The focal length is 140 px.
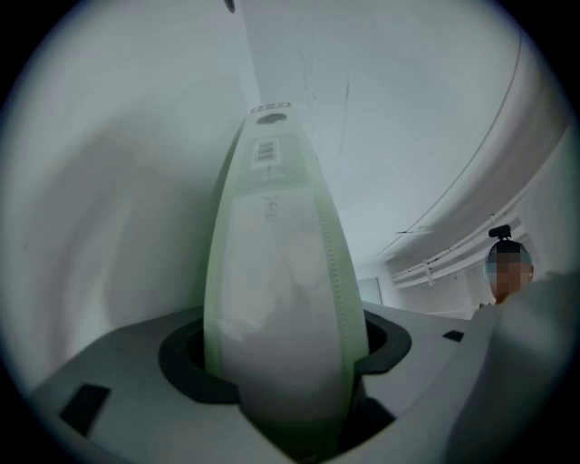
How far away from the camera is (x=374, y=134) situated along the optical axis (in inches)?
19.38

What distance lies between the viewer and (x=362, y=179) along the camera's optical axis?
73.4cm

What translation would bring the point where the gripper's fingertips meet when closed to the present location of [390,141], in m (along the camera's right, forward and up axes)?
(0.477, 0.400, 0.495)

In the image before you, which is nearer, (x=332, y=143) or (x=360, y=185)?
(x=332, y=143)

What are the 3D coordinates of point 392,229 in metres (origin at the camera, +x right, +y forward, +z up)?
(1.074, 1.249, 0.023)

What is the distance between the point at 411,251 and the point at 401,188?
1875 millimetres

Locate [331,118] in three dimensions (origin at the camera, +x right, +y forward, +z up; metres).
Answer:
(0.165, 0.453, 0.466)

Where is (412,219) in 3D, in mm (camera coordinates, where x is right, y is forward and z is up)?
(1212, 1095, 121)

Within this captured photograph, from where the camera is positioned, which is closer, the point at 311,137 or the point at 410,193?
the point at 311,137

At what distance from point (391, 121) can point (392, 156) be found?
20.0 cm

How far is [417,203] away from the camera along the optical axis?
0.886 meters

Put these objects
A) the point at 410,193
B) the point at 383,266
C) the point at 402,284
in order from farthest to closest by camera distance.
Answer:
the point at 383,266 > the point at 402,284 > the point at 410,193

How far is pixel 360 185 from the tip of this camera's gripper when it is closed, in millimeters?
853

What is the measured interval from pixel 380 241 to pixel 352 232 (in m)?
0.531

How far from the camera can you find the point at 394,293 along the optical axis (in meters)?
1.960

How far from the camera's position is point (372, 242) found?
4.889ft

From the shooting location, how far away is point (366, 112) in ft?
1.357

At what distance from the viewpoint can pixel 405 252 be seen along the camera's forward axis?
6.292ft

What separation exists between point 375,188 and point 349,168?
27.3cm

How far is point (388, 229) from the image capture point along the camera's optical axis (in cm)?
124.6

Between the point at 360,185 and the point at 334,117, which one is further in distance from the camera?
the point at 360,185

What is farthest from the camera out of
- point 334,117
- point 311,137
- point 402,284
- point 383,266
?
point 383,266

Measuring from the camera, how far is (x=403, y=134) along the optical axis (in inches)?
18.19

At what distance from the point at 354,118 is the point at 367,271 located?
2426 mm

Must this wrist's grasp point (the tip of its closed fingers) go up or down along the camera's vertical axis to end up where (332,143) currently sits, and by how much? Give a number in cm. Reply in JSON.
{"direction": "up", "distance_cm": 46.2}

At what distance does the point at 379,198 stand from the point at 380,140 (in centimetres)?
45.6
